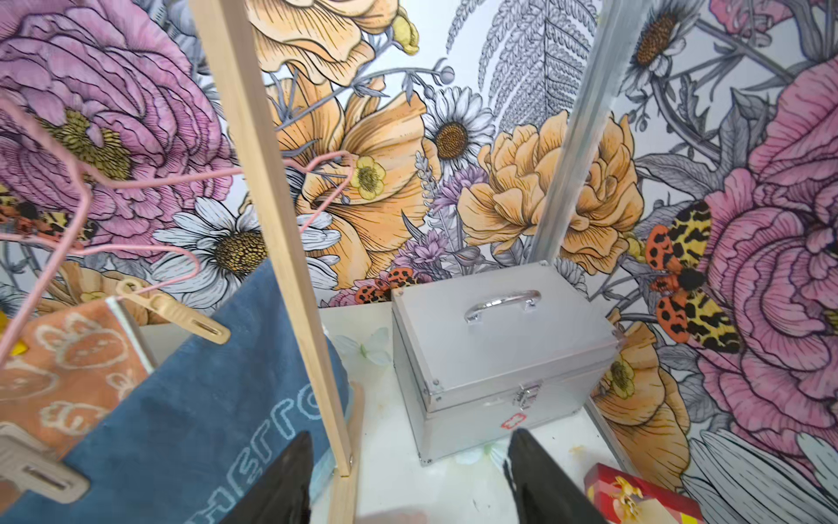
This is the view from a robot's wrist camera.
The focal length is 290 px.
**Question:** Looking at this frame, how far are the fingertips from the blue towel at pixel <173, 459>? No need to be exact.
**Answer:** 24 cm.

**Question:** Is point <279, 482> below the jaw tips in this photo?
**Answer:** Yes.

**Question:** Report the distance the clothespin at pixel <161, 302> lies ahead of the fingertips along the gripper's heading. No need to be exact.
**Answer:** 12 cm.

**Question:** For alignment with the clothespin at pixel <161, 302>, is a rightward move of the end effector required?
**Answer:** No.

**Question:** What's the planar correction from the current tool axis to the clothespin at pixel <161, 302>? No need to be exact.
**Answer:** Left 19 cm, down 3 cm.

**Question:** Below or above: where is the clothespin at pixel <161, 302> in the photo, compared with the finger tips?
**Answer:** Above.

